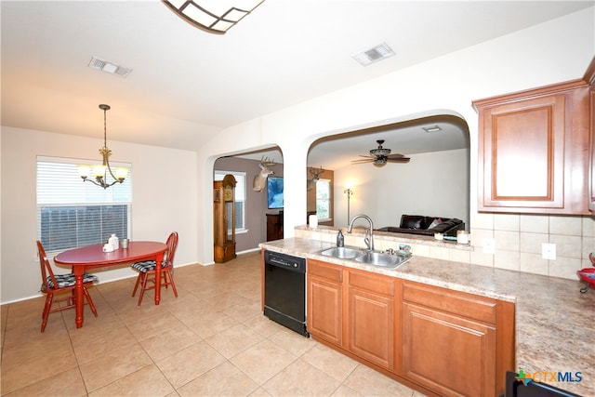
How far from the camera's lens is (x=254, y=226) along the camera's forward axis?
22.1ft

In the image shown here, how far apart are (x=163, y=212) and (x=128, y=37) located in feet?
12.4

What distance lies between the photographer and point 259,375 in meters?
2.17

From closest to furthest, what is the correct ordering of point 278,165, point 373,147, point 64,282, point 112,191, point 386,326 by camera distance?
point 386,326 → point 64,282 → point 112,191 → point 373,147 → point 278,165

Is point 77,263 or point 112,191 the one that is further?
point 112,191

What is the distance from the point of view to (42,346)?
259 centimetres

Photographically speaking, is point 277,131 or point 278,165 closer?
point 277,131

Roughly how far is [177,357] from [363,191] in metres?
6.90

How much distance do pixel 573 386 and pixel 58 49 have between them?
3694 mm

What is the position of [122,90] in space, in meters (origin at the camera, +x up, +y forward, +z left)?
(1.27, 2.94, 2.06)

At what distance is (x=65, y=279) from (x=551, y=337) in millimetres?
4571

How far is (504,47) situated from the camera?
1969 mm

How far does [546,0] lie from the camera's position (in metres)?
1.61

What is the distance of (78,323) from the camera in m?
2.93

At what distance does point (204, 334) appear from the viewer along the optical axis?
111 inches

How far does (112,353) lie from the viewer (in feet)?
8.08

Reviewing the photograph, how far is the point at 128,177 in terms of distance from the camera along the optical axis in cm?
467

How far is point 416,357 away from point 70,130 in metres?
5.40

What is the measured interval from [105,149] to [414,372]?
4.33m

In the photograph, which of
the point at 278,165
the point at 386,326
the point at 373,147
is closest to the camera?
the point at 386,326

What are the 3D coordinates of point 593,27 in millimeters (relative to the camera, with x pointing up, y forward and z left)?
(1147, 1677, -1986)

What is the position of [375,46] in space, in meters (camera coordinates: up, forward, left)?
(1.29, 2.12, -0.66)

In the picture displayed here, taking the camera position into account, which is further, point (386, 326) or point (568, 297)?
point (386, 326)
